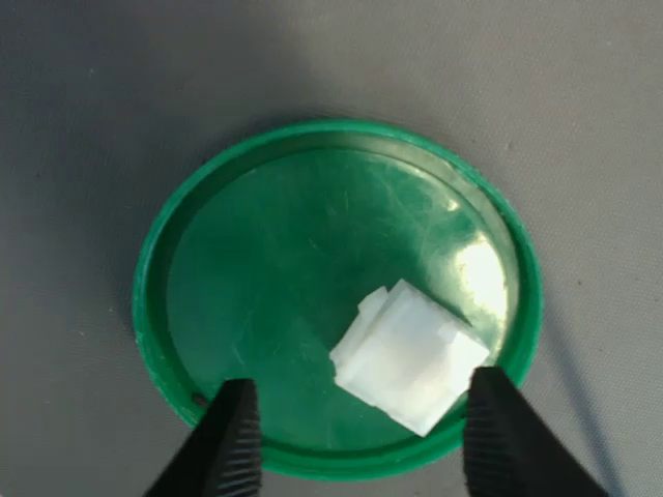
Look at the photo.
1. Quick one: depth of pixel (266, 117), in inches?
around 4.8 in
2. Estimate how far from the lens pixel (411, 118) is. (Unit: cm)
around 12.3 cm
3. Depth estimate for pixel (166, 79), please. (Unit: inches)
around 4.9 in
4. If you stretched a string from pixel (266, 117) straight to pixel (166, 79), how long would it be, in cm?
around 11.6 cm
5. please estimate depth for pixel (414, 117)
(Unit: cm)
around 12.3 cm
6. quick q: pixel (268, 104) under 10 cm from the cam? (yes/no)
no
